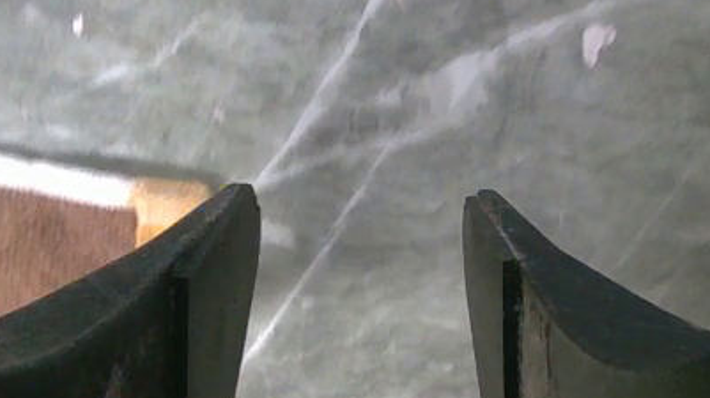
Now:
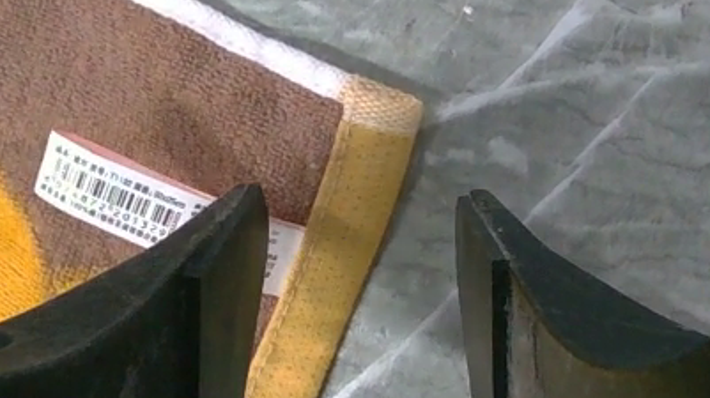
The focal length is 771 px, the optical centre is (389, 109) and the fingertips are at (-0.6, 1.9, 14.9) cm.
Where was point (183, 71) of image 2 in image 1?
out of view
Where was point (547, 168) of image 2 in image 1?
[311, 239]
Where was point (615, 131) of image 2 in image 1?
[361, 198]
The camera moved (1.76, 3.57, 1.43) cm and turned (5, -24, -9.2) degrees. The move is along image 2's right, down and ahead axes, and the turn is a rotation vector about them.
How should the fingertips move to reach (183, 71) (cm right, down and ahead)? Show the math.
In image 1: out of view, so can't triangulate
Depth ≈ 17.0 cm
Right of the camera = (x − centre x) × depth / focal length = (183 − 389) × 17.0 / 771 = -4.5 cm
Down from the camera = (y − centre y) × depth / focal length = (71 − 109) × 17.0 / 771 = -0.8 cm
Offset = (right, down, depth) − fingertips = (-4.5, -0.8, 17.0) − (-0.6, 1.9, 14.9) = (-3.9, -2.7, 2.1) cm
Between the fingers? no
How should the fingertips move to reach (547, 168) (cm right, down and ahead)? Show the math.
In image 1: (311, 239)
Lens distortion: small
Corrected for the turn = (311, 239) rotated by (-5, 24, 9.2) degrees = (616, 329)
Disparity in y = 329 − 168 = 161 px
Pixels from centre = 329 − 109 = 220 px
Depth = (focal length × move down − pixels from centre × move ahead) / disparity = (771 × 3.57 − 220 × 1.43) / 161 = (2752.47 − 314.6) / 161 = 2437.87 / 161 = 15.1 cm
Right of the camera = (x − centre x) × depth / focal length = (547 − 389) × 15.1 / 771 = 3.1 cm
Down from the camera = (y − centre y) × depth / focal length = (168 − 109) × 15.1 / 771 = 1.2 cm
Offset = (right, down, depth) − fingertips = (3.1, 1.2, 15.1) − (-0.6, 1.9, 14.9) = (3.7, -0.7, 0.2) cm
Between the fingers? maybe
